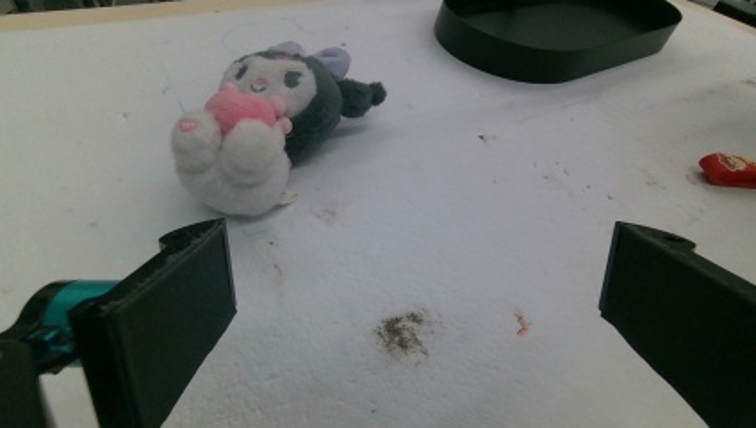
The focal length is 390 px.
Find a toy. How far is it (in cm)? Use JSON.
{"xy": [277, 72], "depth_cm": 19.8}
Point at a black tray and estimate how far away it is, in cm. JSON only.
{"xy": [517, 49], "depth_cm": 31.0}
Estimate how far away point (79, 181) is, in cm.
20.3
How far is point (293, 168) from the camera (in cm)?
22.7
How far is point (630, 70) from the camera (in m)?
0.373
